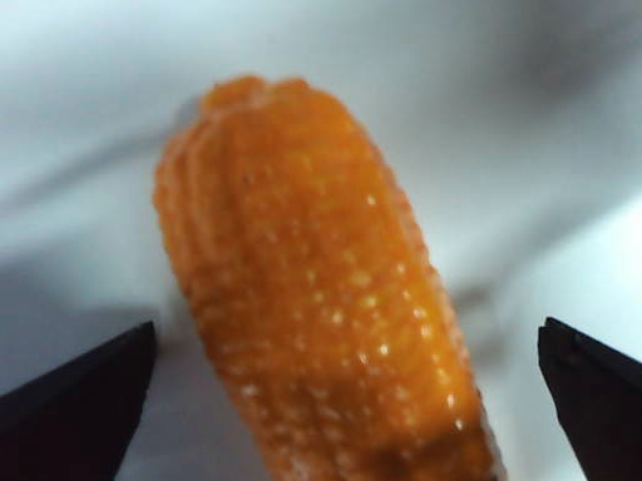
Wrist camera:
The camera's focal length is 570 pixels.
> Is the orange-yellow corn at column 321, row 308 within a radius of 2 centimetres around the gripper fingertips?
No.
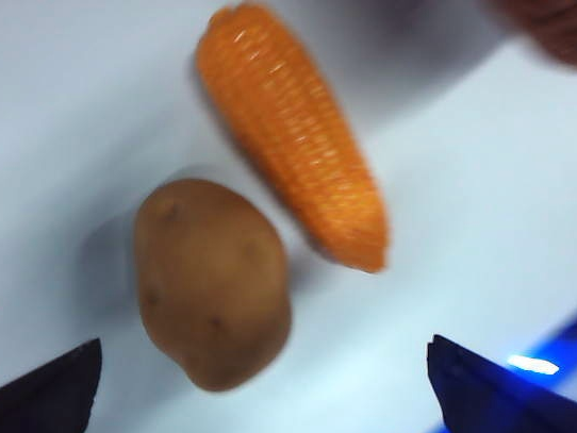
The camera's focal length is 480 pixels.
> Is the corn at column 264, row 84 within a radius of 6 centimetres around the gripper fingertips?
No.
